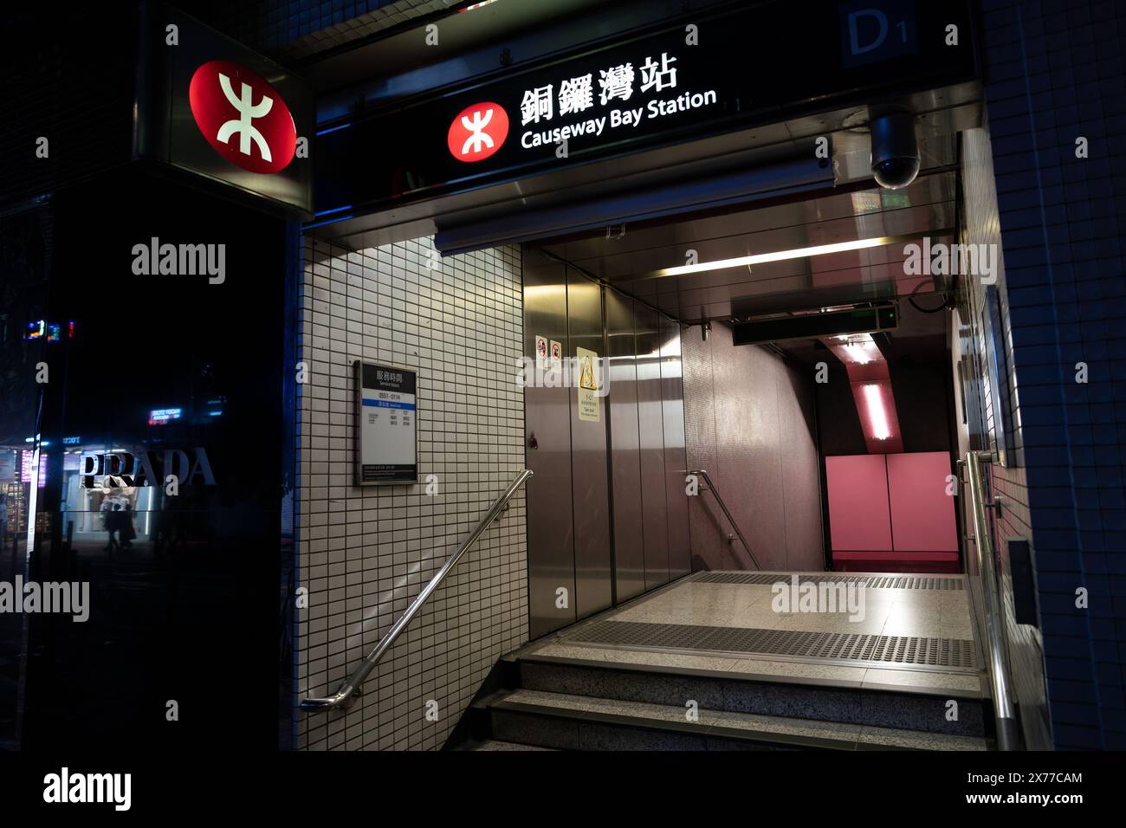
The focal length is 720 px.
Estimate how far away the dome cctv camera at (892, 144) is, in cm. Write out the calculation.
Opposite edges: (894, 110), (896, 190)
True size: about 22.6 cm
Apparent size = sqrt((896 - 894)^2 + (190 - 110)^2) = 80 px
Depth = focal length * true size / apparent size = 720 * 22.6 / 80 = 203.4 cm
